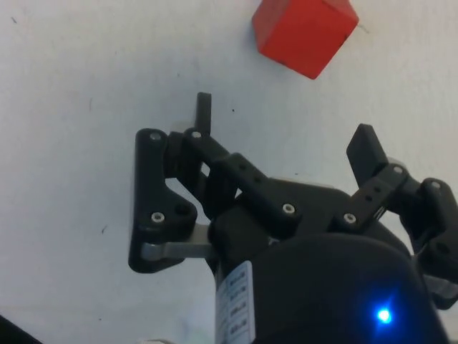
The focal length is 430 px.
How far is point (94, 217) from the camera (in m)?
0.480
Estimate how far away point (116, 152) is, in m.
0.414
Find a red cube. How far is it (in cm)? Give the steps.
Location: (305, 31)
Endpoints: (255, 39), (346, 39)
Size in pixels = 346 - 255 = 91 px
Physical size ≈ 6.1 cm
Depth = focal length * physical size / size in pixels = 430 * 6.1 / 91 = 28.8 cm
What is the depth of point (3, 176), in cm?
42.9
